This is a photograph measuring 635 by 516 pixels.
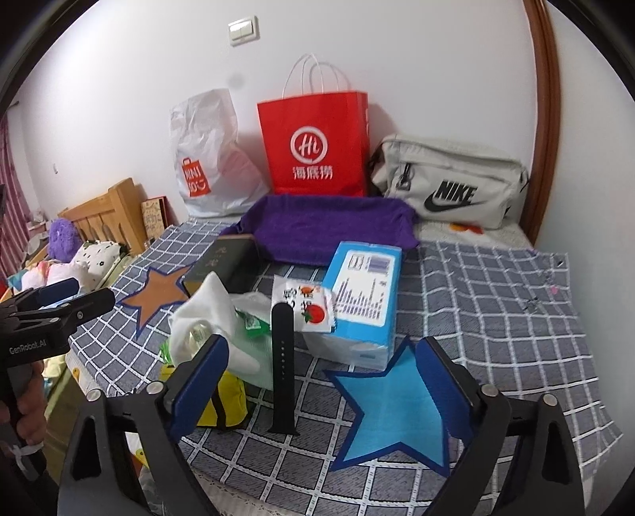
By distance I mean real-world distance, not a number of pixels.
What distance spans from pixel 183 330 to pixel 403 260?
13.58 inches

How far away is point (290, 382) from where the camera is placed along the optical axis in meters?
0.212

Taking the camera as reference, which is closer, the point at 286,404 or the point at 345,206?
the point at 286,404

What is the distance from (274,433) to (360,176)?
49.6 centimetres

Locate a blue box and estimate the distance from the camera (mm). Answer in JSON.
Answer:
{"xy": [363, 296], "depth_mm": 261}

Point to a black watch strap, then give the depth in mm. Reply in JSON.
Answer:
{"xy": [283, 367], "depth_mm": 213}

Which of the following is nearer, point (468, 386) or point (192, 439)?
point (468, 386)

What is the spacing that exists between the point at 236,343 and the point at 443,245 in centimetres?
38.4

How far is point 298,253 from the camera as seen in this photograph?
15.14 inches

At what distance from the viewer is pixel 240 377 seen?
207 millimetres

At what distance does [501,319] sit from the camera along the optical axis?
26.5 centimetres

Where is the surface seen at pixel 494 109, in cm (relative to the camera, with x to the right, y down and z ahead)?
(43.5, -40.7, 40.0)

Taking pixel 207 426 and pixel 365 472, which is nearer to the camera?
pixel 365 472

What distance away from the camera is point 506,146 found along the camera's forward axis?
1.468ft

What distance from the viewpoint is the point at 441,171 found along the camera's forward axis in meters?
0.431

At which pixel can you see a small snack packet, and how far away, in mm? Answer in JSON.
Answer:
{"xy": [306, 304], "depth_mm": 241}

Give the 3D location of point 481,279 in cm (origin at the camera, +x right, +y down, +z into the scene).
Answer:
(26.0, 1.6, 34.1)

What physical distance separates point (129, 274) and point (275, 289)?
16.69 inches

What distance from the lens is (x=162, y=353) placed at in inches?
9.73

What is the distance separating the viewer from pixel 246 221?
0.489 meters
